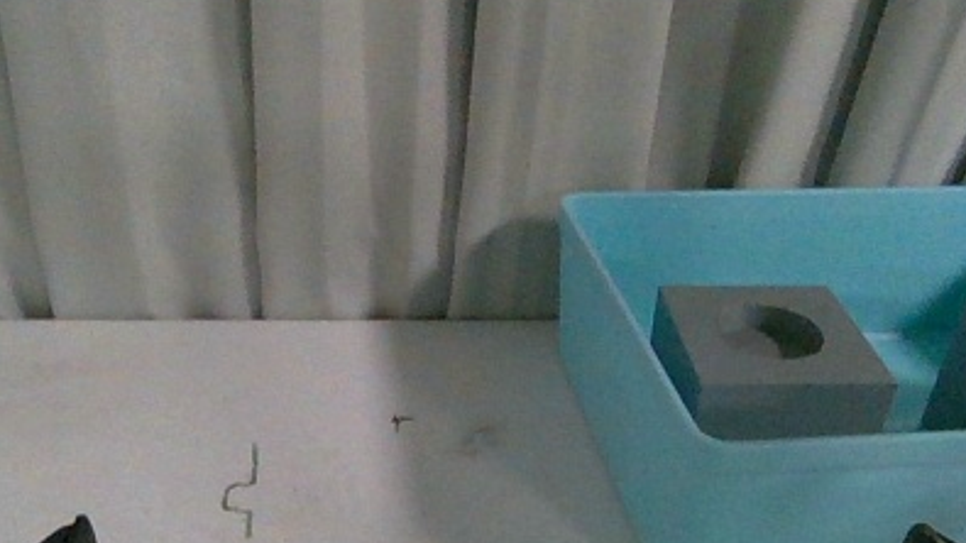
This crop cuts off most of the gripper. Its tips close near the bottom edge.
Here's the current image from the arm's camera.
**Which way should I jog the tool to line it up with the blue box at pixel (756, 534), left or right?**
Right.

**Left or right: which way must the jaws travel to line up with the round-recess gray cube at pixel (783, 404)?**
Right.

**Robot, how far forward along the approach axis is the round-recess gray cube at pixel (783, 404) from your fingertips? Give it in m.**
0.273m.

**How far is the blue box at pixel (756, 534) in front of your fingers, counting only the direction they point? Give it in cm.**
22.8cm.

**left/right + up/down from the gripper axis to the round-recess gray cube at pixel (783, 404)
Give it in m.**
Right by 0.164m, down by 0.171m.

